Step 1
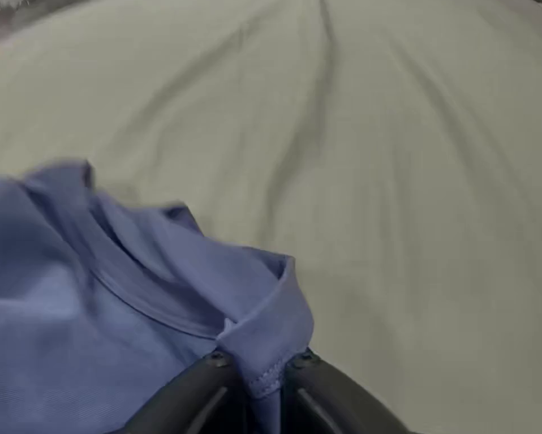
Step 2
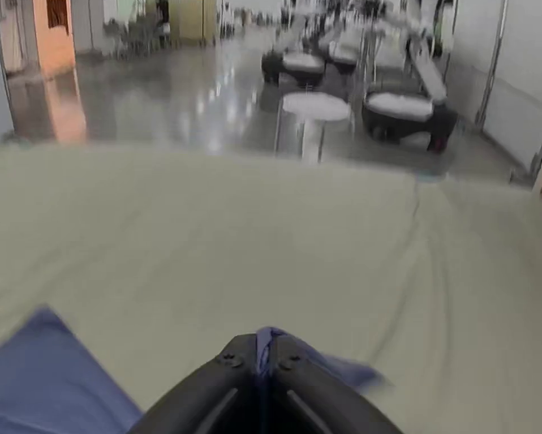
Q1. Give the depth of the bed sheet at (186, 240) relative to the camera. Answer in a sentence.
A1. I'd say 555 mm.

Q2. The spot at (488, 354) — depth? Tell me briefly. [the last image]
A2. 374 mm, roughly.

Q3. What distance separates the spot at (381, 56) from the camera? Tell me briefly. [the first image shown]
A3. Depth: 263 mm.

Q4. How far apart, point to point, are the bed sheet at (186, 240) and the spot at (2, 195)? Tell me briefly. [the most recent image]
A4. Estimated: 539 mm.

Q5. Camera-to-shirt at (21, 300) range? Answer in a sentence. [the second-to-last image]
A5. That's 181 mm.

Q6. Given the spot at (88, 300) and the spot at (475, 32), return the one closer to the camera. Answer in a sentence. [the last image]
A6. The spot at (88, 300) is nearer the lens.

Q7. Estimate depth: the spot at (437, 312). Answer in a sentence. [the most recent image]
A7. It's 444 mm away.

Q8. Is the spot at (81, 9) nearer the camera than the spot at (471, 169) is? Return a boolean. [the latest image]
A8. false

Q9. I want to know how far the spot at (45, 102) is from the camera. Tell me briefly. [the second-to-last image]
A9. 285 mm.

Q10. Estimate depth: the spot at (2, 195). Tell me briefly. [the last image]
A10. Depth: 626 mm.

